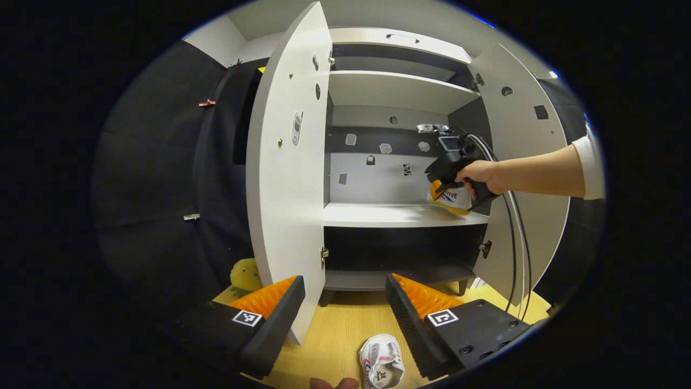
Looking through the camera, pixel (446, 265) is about 44.9 cm away.
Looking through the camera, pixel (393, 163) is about 62.1 cm away.
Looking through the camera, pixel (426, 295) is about 9.6 cm away.
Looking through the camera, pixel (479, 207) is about 41.9 cm away.
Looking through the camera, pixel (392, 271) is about 45.3 cm away.
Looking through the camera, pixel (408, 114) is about 58.7 cm away.
